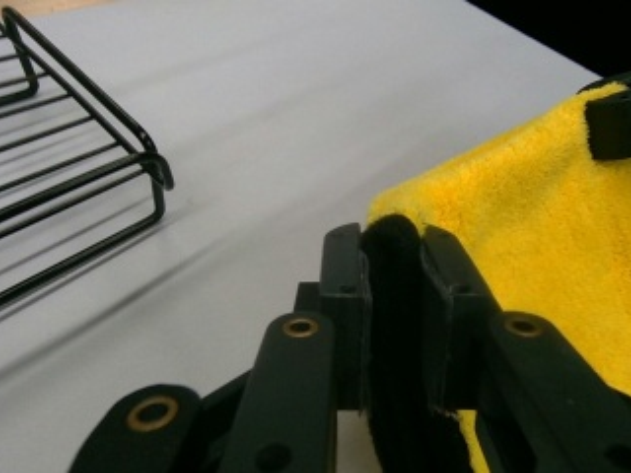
Give the depth of the point at (14, 97) relative to the camera.
22.5 cm
the depth at the point at (582, 290)?
15.1 cm
What's the extra depth of the point at (308, 156) beyond the point at (596, 207)?
8.5 cm
Work out which of the point at (180, 176) and the point at (442, 67) is closer to the camera.
the point at (180, 176)
Depth estimate for the point at (560, 170), please.
14.7 cm
